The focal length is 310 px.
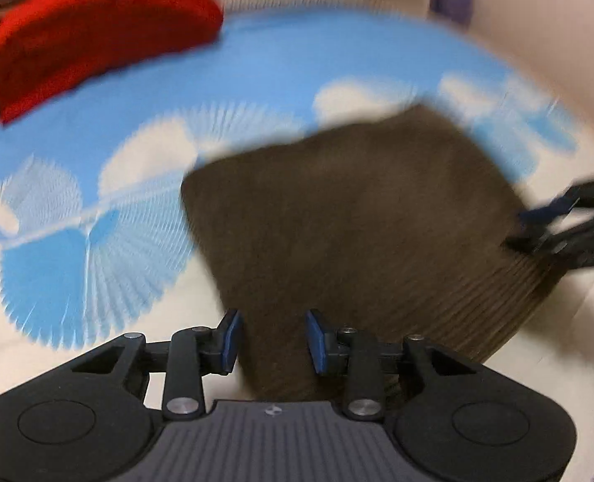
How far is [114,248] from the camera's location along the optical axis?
279 millimetres

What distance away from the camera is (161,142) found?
389 mm

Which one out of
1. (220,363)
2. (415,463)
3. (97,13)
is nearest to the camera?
(415,463)

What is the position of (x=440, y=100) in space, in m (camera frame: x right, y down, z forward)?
(0.296, -0.282, 0.534)

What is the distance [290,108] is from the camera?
17.94 inches

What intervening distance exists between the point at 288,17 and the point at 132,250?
97.3 centimetres

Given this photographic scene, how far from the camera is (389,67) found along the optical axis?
61.8 cm

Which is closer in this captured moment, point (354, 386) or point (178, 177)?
point (354, 386)

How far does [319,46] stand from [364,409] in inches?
31.89

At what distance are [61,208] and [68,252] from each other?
0.079 m

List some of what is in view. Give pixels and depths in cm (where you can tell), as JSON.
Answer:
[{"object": "blue-and-cream patterned cover", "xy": [76, 230], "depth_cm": 28.7}, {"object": "brown corduroy pants", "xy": [350, 213]}]

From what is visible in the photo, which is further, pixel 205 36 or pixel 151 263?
pixel 205 36

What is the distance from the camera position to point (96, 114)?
0.441 m

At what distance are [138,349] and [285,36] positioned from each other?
34.01 inches

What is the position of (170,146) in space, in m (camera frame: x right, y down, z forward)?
(-0.171, -0.128, 0.383)

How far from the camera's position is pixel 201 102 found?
1.510 ft

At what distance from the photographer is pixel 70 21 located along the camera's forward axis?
0.378 meters

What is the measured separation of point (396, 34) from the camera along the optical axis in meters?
0.818
